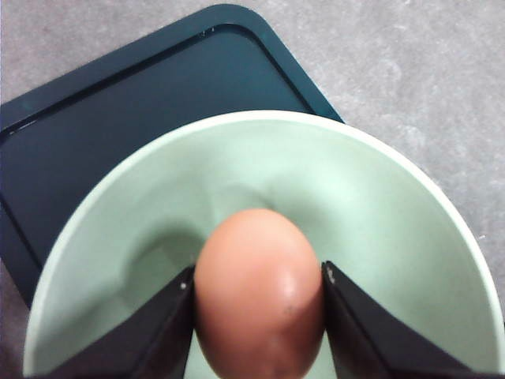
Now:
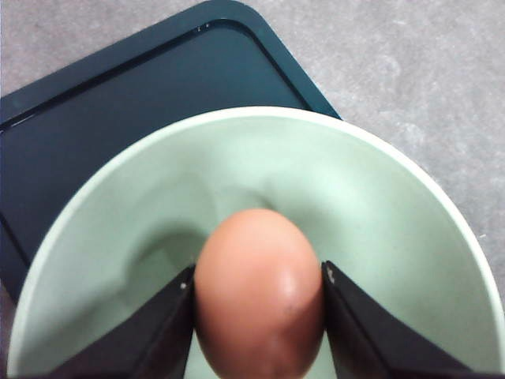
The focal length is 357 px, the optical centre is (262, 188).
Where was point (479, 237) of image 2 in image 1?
[478, 238]
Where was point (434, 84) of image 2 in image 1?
[434, 87]
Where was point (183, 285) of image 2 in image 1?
on the gripper
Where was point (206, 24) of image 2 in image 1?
[212, 29]
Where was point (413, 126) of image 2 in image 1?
[414, 129]
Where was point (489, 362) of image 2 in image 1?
[488, 361]
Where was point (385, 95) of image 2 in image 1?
[386, 99]
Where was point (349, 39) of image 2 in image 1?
[352, 44]
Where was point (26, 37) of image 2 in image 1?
[35, 40]
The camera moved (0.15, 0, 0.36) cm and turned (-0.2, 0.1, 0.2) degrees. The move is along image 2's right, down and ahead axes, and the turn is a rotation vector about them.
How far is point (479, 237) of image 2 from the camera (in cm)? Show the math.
Same point in image 1: (478, 238)
Lens distortion: small
Corrected for the turn = (478, 238) rotated by (0.2, -0.1, -0.2) degrees = (477, 236)
Parallax in x = 477 - 479 = -2 px, too small to triangulate
Depth ≈ 18.1 cm
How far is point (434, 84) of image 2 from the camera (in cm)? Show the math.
Same point in image 1: (434, 87)
Lens distortion: small
Corrected for the turn = (434, 87) rotated by (0.2, -0.1, -0.2) degrees = (433, 85)
Parallax in x = 433 - 434 = -1 px, too small to triangulate
Depth ≈ 20.4 cm
